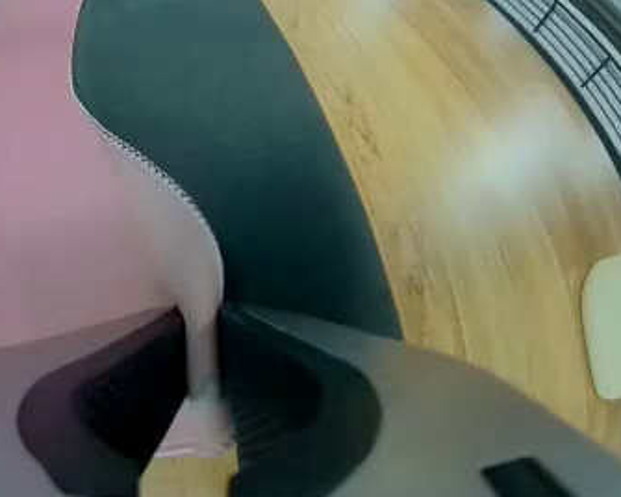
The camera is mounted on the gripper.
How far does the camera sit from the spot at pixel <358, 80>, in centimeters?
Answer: 21.6
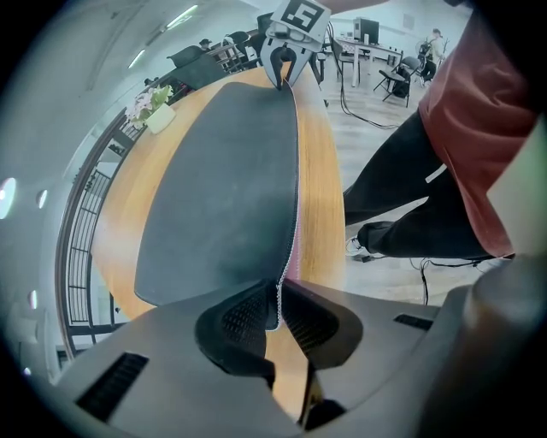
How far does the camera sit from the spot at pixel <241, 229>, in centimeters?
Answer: 13.7
